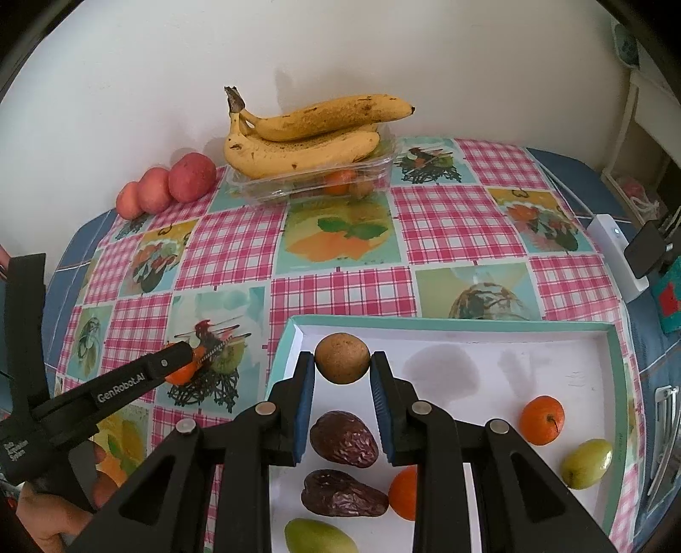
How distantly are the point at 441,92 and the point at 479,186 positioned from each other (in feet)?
0.532

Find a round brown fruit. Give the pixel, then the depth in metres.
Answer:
(343, 358), 0.118 metres

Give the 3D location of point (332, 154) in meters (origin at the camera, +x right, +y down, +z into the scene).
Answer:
(-0.007, -0.138, 0.237)

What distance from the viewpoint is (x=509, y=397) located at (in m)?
0.157

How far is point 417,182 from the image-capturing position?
0.292 meters

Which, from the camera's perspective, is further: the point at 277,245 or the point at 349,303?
the point at 277,245

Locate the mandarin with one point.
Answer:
(183, 374)

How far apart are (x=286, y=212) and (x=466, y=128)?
0.317 meters

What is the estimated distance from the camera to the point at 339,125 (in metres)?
0.247

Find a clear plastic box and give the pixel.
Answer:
[315,181]

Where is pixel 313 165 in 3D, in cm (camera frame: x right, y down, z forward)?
(-2.6, -12.6, 23.7)

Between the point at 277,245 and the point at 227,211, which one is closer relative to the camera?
the point at 277,245

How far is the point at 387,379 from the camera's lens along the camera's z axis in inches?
3.86

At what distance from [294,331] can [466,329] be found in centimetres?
12.6

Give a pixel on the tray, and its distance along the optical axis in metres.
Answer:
(447, 326), 0.173 metres

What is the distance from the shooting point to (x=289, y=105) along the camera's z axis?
311mm

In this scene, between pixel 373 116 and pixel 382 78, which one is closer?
pixel 373 116

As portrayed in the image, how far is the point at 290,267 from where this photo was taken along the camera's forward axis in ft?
0.785

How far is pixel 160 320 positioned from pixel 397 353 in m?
0.247

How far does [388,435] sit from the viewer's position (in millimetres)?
74

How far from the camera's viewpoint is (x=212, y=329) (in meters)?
0.225
